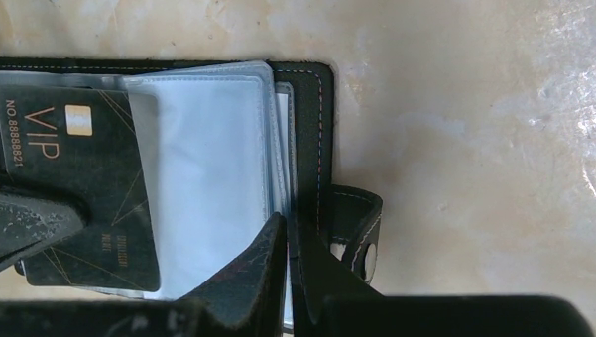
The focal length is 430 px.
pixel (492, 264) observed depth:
14cm.
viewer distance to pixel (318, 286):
8cm.
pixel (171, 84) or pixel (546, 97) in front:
Pixel (546, 97).
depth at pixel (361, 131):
14cm.
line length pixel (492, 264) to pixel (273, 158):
8cm.
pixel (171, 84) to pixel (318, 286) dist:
10cm.
